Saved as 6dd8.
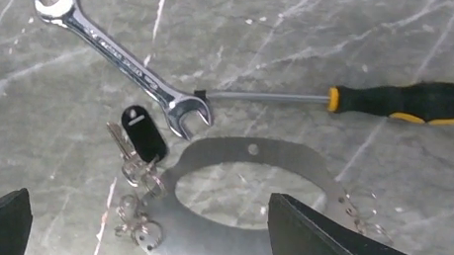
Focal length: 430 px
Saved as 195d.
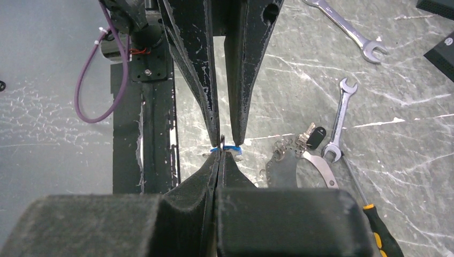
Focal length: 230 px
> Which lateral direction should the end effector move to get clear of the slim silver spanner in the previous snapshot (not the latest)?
Right.
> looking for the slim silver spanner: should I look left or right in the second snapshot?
Right.
